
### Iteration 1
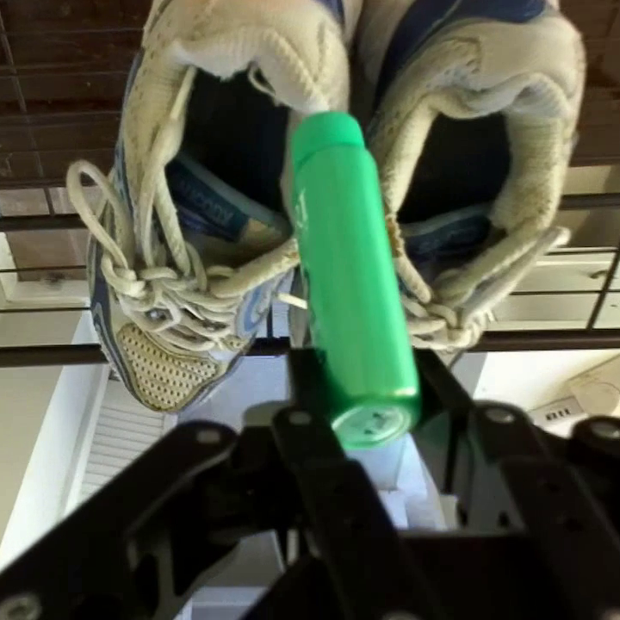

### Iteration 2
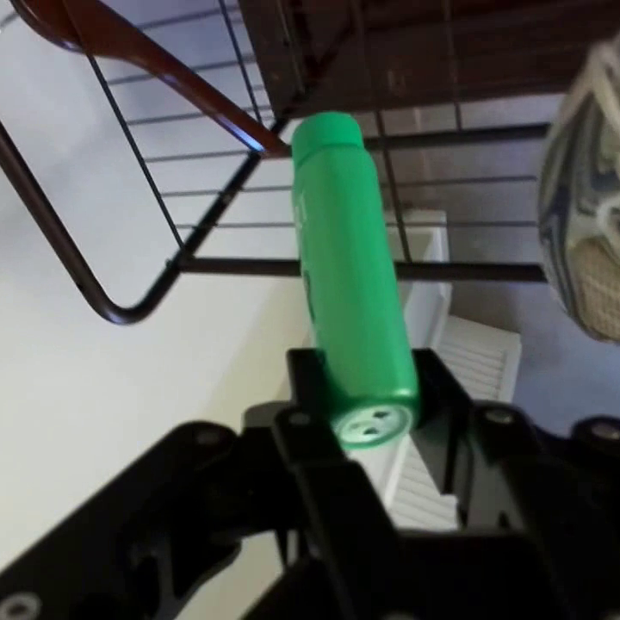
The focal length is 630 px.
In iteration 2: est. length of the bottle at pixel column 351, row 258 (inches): 3.8
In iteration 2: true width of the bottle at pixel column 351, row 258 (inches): 0.9
